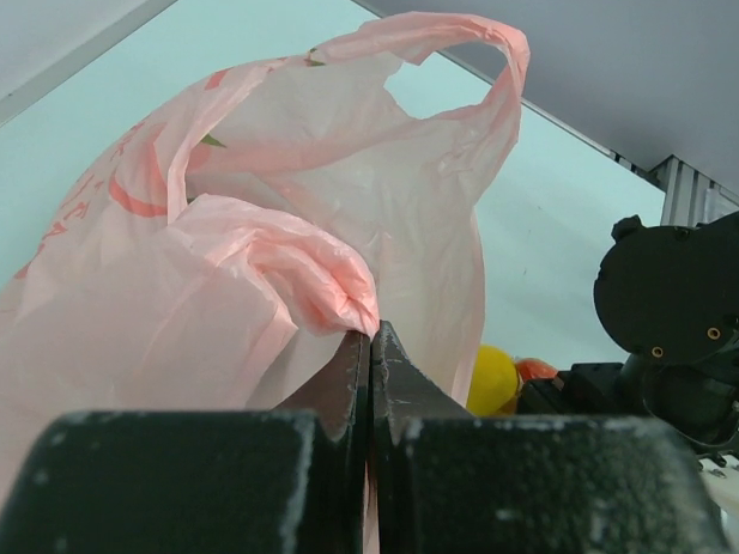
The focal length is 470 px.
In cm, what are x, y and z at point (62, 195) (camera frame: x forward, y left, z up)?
(43.3, 28.7, 7.6)

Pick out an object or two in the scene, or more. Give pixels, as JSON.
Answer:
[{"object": "bag", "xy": [290, 262]}]

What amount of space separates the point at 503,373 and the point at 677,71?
1.792 ft

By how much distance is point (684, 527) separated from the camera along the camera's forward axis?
0.094ft

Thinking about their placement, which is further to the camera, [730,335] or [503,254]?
[503,254]

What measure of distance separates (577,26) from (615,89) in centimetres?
11.1

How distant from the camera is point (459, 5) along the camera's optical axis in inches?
27.09

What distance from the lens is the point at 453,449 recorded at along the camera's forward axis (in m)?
0.032

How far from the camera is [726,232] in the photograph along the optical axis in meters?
0.168

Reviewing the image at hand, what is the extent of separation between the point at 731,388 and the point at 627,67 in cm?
59.0

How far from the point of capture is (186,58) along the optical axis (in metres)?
0.551

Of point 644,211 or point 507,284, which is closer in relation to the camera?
point 507,284

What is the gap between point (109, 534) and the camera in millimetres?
29

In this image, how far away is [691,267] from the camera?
0.577 feet

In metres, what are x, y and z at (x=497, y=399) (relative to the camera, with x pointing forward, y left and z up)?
(0.378, -0.105, -0.100)

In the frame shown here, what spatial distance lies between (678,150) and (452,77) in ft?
1.249

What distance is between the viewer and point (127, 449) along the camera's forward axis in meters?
0.032

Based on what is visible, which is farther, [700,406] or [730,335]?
[700,406]
